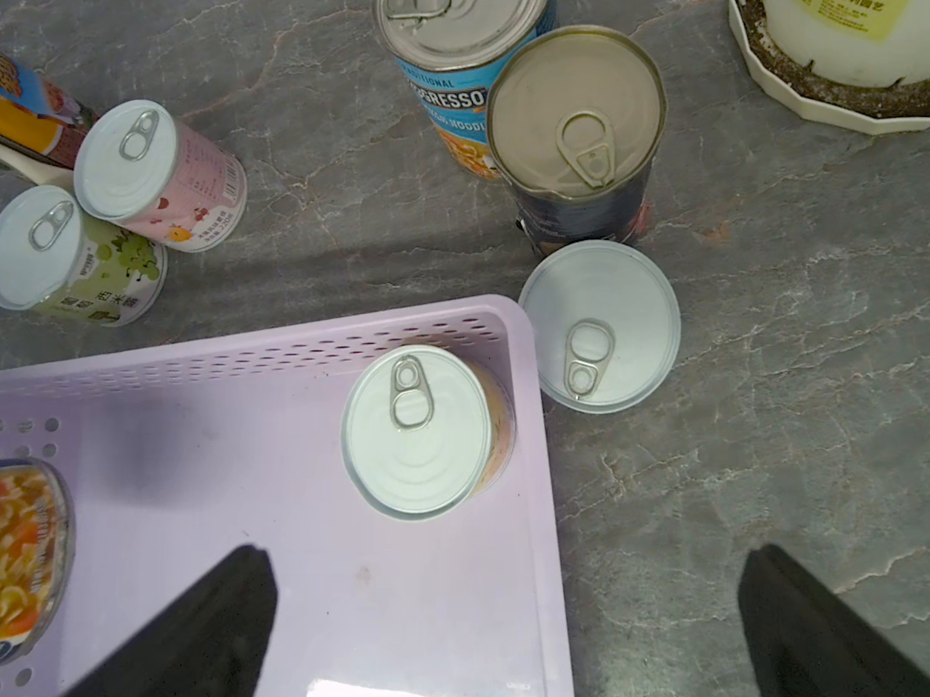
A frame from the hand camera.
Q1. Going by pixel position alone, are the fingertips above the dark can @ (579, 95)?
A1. no

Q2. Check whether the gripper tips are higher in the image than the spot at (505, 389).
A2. no

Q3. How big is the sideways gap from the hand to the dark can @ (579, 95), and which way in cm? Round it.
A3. right by 3 centimetres

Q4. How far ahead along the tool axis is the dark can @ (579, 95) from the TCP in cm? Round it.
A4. approx. 16 centimetres

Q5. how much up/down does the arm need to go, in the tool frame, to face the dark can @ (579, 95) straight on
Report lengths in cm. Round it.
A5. up by 6 centimetres

